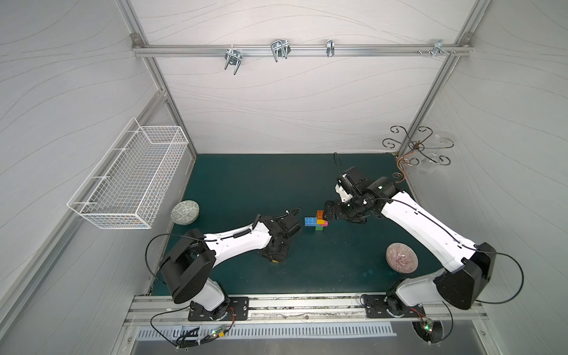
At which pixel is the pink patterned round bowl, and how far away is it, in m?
(401, 257), 0.850 m
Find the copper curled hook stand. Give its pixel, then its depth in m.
(420, 144), 0.829 m
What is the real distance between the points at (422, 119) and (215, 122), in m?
1.031
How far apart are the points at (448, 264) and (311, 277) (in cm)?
49.7
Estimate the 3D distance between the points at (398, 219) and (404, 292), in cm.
28.3
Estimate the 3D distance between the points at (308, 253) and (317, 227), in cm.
11.2
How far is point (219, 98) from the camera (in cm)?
99.9
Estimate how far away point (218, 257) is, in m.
0.457
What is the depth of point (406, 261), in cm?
83.7
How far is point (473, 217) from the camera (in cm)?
78.2
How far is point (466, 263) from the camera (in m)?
0.412
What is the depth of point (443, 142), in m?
0.812
